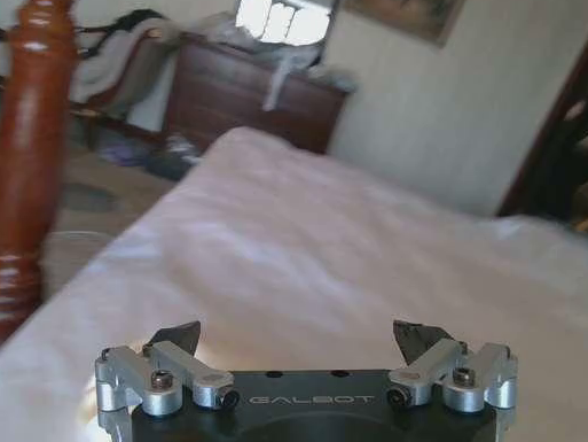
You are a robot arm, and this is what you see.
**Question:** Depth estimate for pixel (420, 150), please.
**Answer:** 3.68 metres

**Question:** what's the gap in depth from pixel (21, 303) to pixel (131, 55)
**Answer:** 2.05 metres

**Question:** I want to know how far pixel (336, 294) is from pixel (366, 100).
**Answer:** 3.12 metres

